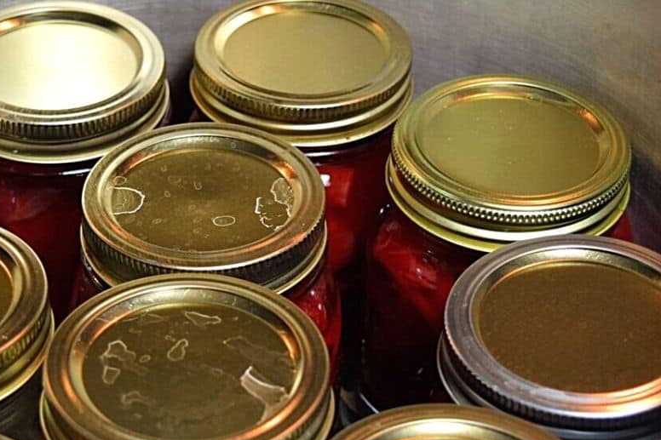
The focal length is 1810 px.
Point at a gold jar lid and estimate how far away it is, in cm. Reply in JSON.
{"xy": [186, 391], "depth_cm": 45.2}
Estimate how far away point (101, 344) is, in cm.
46.7
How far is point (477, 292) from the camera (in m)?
0.49
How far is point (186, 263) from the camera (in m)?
0.49
